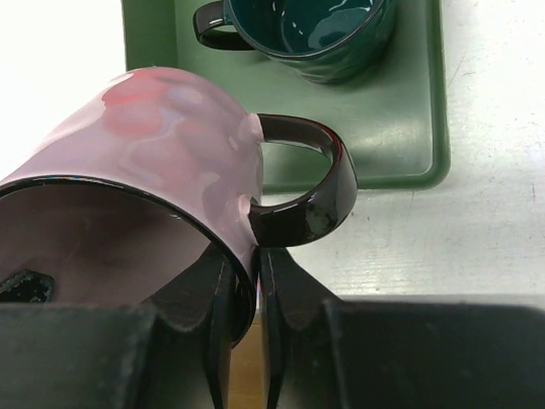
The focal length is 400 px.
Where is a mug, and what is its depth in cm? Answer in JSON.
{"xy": [147, 179], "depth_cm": 9.9}
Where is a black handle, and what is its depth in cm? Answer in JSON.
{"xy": [210, 15], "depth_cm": 23.6}
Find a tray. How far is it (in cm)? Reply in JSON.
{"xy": [388, 113], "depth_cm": 26.7}
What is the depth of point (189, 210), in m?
0.099
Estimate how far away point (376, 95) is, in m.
0.269
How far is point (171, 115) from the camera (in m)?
0.126
